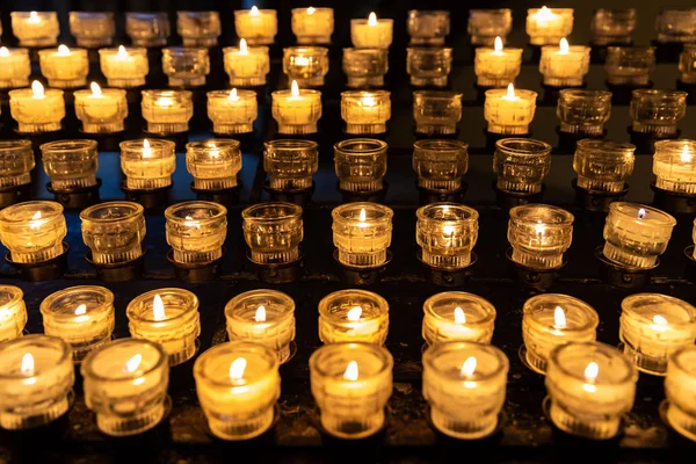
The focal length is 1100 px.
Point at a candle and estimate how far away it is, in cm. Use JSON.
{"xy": [238, 389], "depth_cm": 78.3}
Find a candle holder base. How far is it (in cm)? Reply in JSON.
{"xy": [41, 267], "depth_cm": 97.2}
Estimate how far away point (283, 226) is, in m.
0.97
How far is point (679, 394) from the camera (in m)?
0.80
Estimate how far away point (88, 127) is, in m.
1.12
